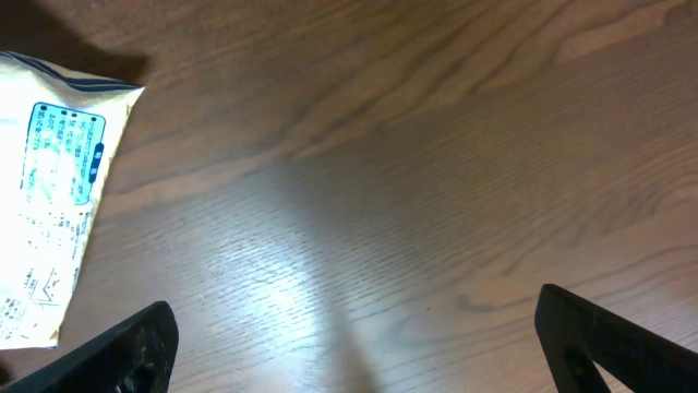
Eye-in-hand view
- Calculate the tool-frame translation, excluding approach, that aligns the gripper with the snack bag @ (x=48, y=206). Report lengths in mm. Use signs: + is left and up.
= [180, -23]
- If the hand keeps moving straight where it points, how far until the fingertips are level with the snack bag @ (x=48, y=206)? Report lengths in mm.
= 117
